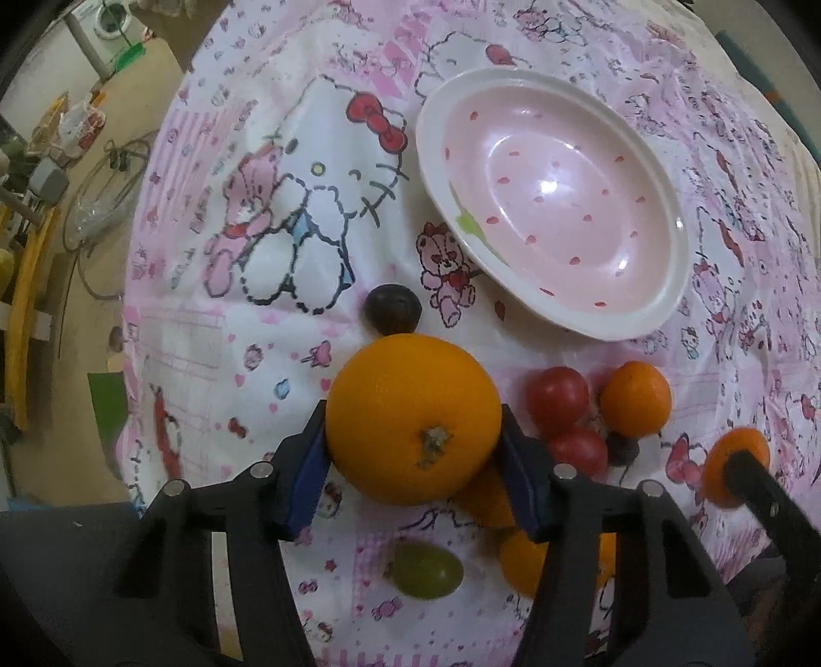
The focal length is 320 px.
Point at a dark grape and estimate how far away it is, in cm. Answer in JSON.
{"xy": [393, 310], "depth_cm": 13.3}
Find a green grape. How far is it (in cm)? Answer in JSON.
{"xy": [425, 571], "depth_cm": 10.2}
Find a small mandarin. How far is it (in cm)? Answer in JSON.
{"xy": [635, 398], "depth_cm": 12.6}
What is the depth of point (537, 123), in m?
0.181
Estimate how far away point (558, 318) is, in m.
0.131
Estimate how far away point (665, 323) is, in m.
0.163
